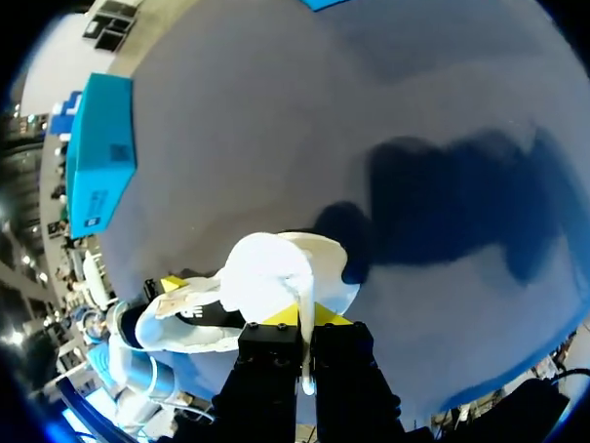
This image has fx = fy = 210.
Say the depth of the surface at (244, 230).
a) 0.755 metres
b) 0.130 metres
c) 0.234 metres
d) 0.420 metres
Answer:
c
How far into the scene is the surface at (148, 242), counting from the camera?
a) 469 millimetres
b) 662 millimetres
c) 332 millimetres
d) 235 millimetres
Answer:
c
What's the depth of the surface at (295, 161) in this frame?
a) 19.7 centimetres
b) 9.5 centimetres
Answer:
a
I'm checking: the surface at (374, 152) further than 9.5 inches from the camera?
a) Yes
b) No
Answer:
b
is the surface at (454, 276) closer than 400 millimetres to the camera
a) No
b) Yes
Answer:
b
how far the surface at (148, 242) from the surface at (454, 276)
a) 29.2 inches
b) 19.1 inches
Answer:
b
